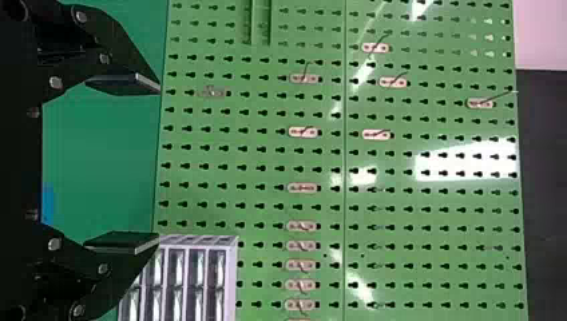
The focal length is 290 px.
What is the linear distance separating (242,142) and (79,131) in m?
0.360

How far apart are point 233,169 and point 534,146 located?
90.7cm

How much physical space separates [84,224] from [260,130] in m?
0.449

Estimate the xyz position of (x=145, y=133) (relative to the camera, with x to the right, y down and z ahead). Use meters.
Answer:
(-0.328, -0.070, 0.684)

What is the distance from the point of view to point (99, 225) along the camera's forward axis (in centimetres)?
55.2

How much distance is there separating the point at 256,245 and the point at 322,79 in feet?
1.583

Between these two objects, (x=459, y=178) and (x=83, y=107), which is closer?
(x=83, y=107)

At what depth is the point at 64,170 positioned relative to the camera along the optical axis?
0.497 meters

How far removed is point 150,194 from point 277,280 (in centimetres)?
38.6

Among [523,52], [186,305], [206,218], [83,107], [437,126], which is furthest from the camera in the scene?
[523,52]

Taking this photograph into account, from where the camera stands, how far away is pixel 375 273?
0.748 metres

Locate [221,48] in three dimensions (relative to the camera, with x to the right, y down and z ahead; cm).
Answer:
(-16.8, -31.1, 78.7)

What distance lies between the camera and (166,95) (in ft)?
2.520

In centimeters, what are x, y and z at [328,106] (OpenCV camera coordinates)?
(12.4, -15.3, 78.5)

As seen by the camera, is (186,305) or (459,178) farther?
(459,178)

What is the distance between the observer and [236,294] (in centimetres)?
72.8

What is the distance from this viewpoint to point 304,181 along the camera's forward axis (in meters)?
0.764

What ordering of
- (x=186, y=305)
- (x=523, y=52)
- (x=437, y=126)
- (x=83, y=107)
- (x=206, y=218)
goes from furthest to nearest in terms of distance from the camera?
(x=523, y=52) → (x=437, y=126) → (x=206, y=218) → (x=186, y=305) → (x=83, y=107)

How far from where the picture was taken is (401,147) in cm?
78.3

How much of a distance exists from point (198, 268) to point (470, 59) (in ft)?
2.949

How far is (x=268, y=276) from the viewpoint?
737 mm

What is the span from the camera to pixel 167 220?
0.737 m

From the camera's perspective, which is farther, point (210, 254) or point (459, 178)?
point (459, 178)
